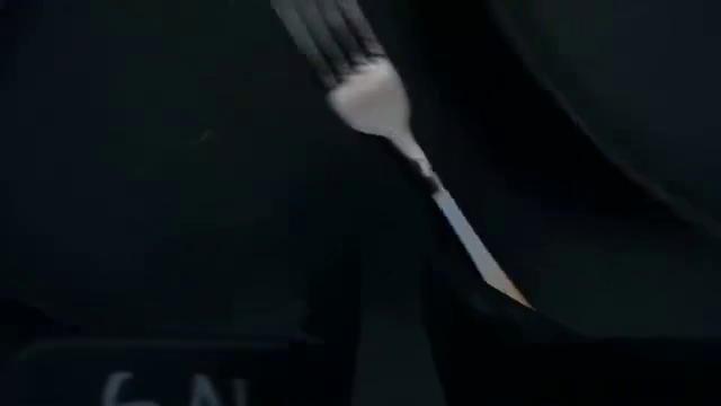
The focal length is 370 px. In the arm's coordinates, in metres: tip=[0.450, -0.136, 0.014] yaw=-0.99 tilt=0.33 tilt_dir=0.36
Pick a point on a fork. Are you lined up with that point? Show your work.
Fork: at (327, 24)
Going straight down, the gripper lands at: (392, 264)
Gap right in the picture ≈ -0.020 m
Gap up in the picture ≈ 0.073 m
Picture right, in the arm's axes = (cos(yaw), sin(yaw)) = (cos(-0.99), sin(-0.99)) = (0.549, -0.836)
Picture up, in the arm's axes = (-sin(yaw), cos(yaw)) = (0.836, 0.549)
Move = gap right * picture right + gap up * picture up = -0.020 * (0.549, -0.836) + 0.073 * (0.836, 0.549) = (0.050, 0.057) m
Goal = tip + move = (0.450, -0.136) + (0.050, 0.057) = (0.500, -0.079) m
Distance to move = sqrt(0.050^2 + 0.057^2) = 0.076 m
Lined up (within 0.02 m)? 0.076 >= 0.02, so no
